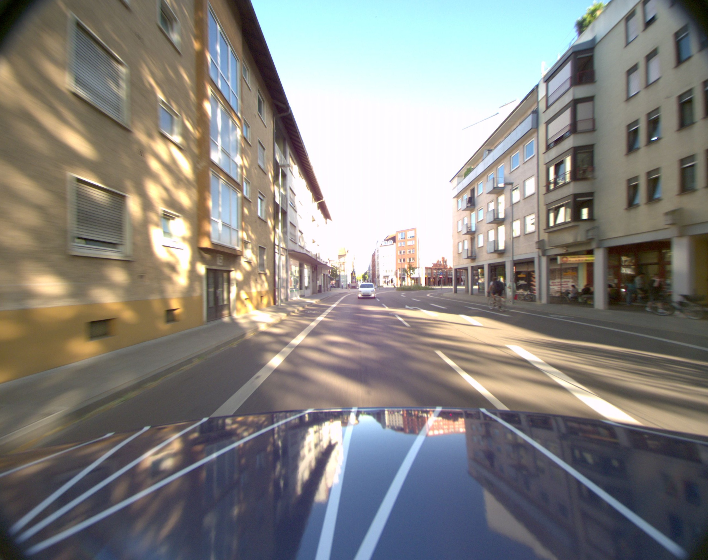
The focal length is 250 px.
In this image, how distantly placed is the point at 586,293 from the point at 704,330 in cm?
803

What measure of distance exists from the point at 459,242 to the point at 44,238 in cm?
3414

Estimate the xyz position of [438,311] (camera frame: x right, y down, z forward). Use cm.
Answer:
(467, 160, 1394)

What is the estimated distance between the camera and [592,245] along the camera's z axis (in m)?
13.7

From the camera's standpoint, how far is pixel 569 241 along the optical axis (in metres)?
14.4

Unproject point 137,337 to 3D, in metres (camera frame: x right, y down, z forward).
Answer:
(-5.16, 1.29, 5.90)

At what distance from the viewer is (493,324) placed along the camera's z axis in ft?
31.7

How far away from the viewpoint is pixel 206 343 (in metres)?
6.64

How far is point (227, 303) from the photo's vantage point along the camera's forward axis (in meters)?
10.3

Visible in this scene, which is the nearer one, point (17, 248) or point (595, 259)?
point (17, 248)

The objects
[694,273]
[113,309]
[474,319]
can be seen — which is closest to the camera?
[113,309]

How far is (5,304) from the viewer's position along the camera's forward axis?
370 centimetres

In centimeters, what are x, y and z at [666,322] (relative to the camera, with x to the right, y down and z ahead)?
(1263, 160, 1009)

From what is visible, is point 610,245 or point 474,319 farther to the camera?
point 610,245

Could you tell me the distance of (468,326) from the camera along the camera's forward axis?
9.24 metres

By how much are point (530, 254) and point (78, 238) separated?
23.4m

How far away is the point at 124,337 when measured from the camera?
5.58 meters

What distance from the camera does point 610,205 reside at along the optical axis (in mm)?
12813

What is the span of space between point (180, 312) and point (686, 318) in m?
18.2

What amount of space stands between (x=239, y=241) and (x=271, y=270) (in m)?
4.78

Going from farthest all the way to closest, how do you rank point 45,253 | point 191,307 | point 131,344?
1. point 191,307
2. point 131,344
3. point 45,253

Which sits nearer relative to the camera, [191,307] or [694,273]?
[191,307]

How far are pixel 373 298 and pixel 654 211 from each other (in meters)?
18.8
